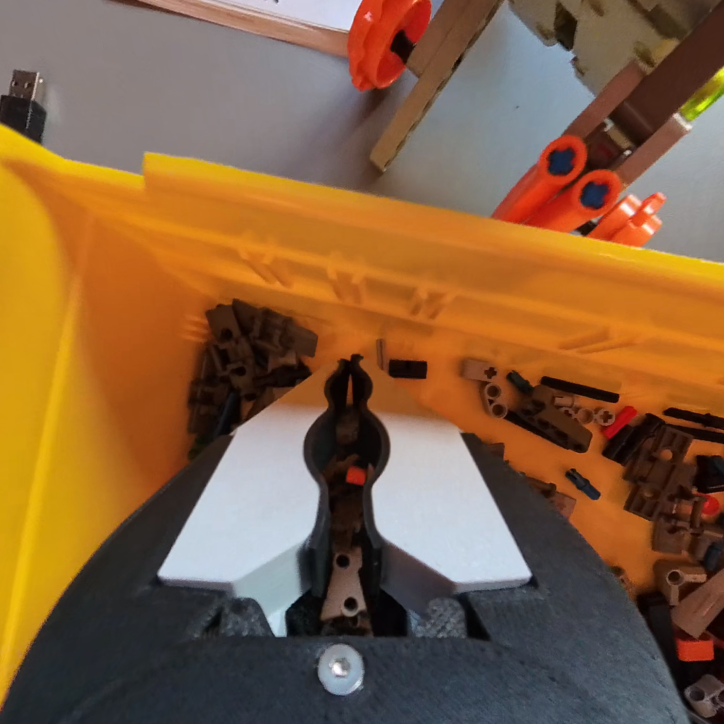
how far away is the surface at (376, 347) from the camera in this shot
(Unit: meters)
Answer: 0.170 m
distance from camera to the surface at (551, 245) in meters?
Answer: 0.073 m
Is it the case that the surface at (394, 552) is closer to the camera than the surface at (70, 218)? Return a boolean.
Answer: true
